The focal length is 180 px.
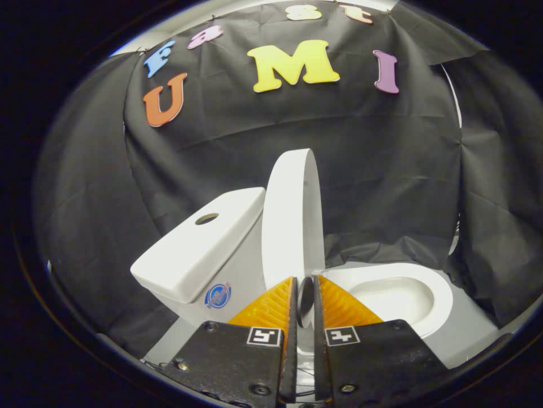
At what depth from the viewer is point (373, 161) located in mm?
811

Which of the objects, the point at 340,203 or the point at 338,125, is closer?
the point at 338,125

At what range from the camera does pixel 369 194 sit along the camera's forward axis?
35.43 inches

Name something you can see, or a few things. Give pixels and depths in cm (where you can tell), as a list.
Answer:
- toilet lid [290, 218]
- black cloth wall [381, 165]: 81.0 cm
- open toilet bowl [401, 294]: 37.7 cm
- white cistern [198, 246]

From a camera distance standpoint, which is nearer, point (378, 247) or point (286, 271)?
point (286, 271)

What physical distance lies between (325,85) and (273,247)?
0.87m

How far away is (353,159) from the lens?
827 millimetres

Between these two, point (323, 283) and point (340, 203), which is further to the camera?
point (340, 203)

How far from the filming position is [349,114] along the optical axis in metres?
0.71

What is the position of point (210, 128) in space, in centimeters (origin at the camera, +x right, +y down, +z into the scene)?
(-31.8, -41.9, 79.3)

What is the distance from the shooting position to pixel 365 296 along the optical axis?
428 mm

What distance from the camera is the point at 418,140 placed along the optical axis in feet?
2.13

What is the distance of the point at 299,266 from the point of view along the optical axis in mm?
134

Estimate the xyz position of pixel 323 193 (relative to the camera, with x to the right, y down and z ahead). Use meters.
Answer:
(0.272, -0.065, 0.939)

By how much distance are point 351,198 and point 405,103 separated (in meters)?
0.69

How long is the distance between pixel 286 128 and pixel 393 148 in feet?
1.86

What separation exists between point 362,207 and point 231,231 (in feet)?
2.89

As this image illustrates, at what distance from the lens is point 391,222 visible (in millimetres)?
907
